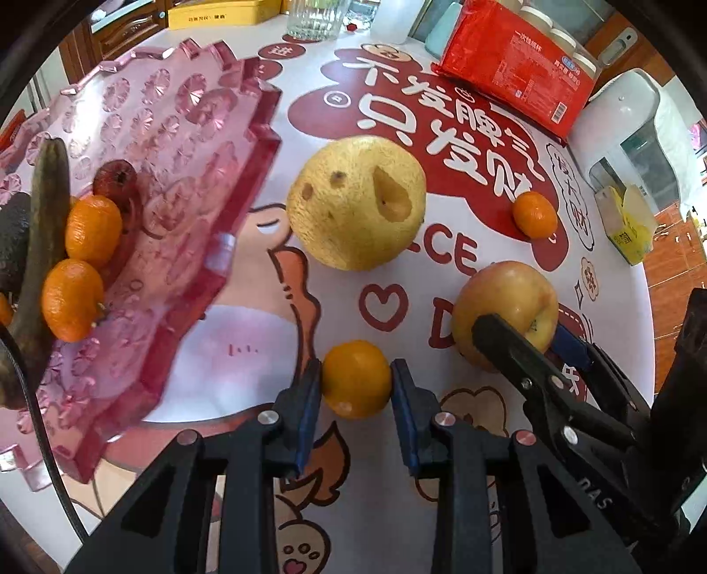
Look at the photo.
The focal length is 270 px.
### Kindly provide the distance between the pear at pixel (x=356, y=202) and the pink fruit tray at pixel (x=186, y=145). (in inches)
4.5 in

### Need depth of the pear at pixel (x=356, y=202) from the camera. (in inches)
4.1 in

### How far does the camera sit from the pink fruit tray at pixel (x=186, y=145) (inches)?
4.7 in

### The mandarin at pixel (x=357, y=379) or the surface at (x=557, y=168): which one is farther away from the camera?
the surface at (x=557, y=168)

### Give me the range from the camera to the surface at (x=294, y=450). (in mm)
68 mm

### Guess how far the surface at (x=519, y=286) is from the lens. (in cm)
11.4 cm

